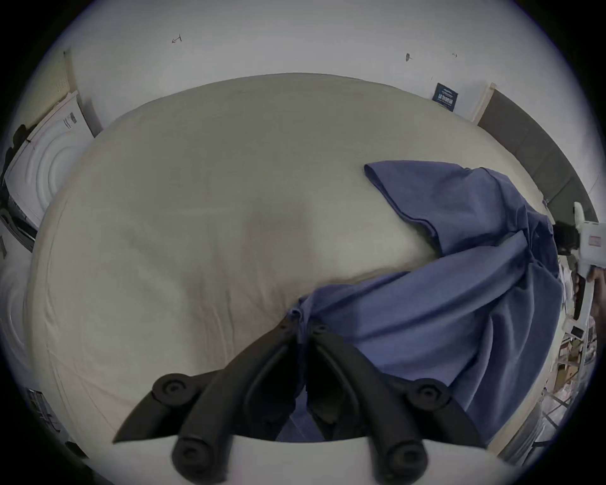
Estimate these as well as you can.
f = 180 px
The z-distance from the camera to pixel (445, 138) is 27 centimeters.
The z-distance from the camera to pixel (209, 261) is 15 centimeters.
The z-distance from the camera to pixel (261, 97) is 29 centimeters.
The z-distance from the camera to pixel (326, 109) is 26 centimeters.
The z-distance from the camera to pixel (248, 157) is 18 centimeters.
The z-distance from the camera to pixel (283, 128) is 21 centimeters.
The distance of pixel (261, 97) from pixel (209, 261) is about 36 centimeters.
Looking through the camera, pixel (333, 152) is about 19 centimeters away.
